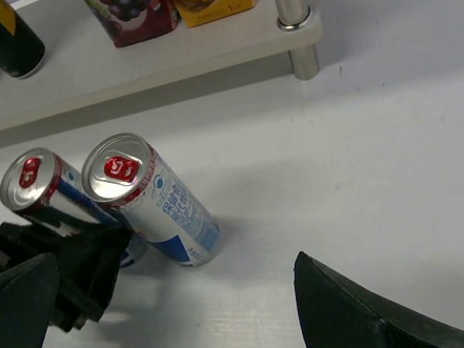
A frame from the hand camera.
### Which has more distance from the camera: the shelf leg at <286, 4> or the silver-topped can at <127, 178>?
The shelf leg, I'd say.

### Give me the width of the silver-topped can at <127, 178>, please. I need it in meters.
It's about 0.046 m across.

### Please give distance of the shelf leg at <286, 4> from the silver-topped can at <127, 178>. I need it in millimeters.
About 199 mm.

